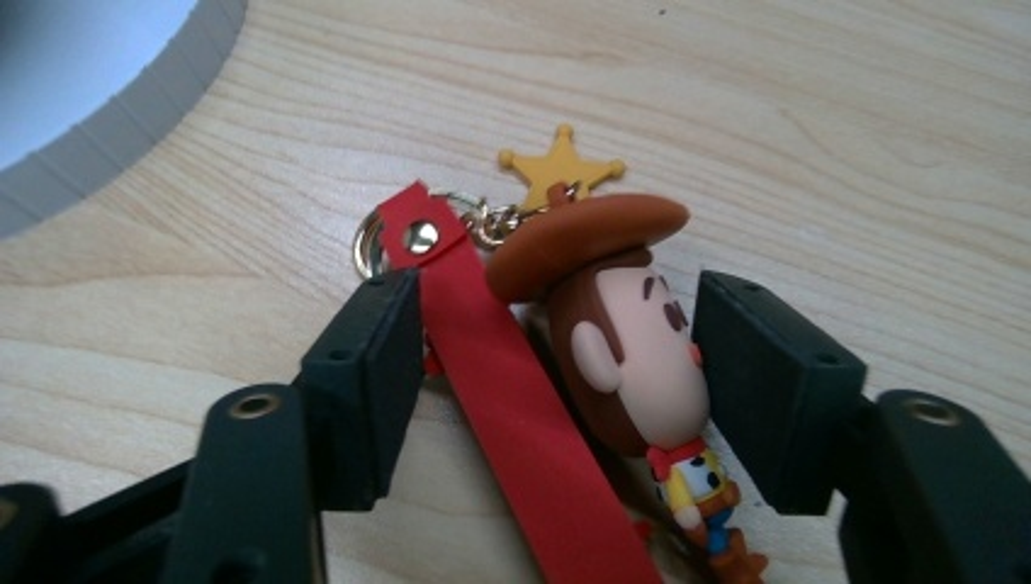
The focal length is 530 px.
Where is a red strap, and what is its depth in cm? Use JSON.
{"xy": [570, 517], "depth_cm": 8.5}
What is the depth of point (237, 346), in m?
0.111
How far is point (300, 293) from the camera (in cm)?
11.6
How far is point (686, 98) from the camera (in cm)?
13.9
